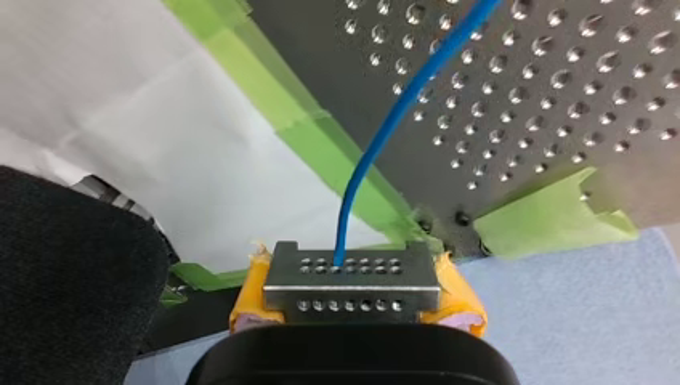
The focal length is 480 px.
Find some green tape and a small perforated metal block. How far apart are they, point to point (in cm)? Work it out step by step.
Green tape: at (549, 222), depth ≈ 27.9 cm
Small perforated metal block: at (376, 289), depth ≈ 10.9 cm
Difference across the image ≈ 11.2 cm
Depth difference = 27.9 - 10.9 = 17.0 cm
Straight-line distance = sqrt(difference across the image^2 + depth difference^2) = sqrt(11.2^2 + 17.0^2) = 20.4 cm
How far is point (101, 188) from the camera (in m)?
0.502
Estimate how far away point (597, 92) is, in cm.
22.2
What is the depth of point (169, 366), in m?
0.542
